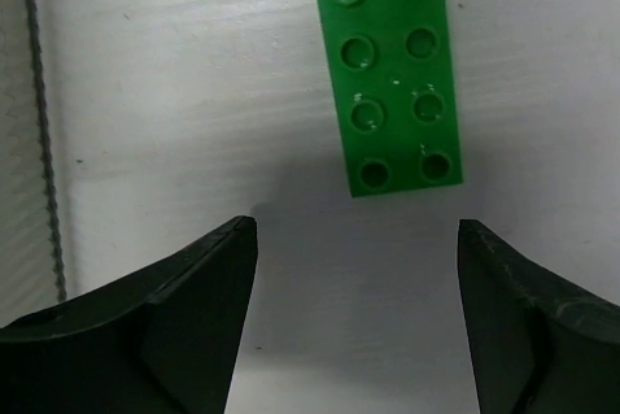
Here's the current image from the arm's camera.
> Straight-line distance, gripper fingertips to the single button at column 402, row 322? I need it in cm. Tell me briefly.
I don't see a single button.
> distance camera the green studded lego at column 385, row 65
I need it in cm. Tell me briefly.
It's roughly 13.2 centimetres from the lens.
